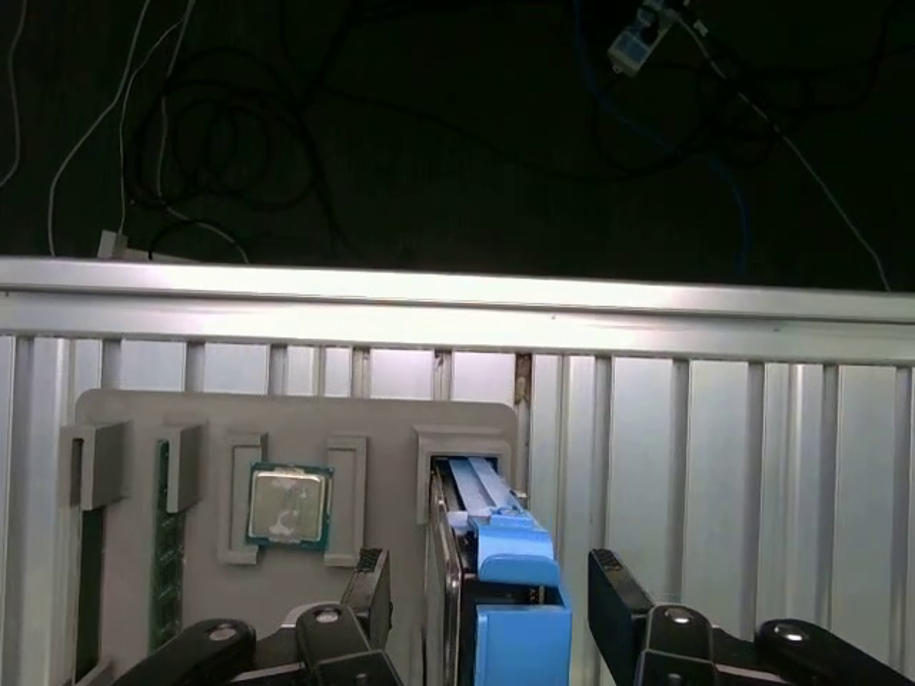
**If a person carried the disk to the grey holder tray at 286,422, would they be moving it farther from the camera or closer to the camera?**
farther

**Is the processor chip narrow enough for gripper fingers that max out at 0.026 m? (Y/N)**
N

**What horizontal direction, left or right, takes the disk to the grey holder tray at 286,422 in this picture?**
left

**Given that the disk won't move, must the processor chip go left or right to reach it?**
right

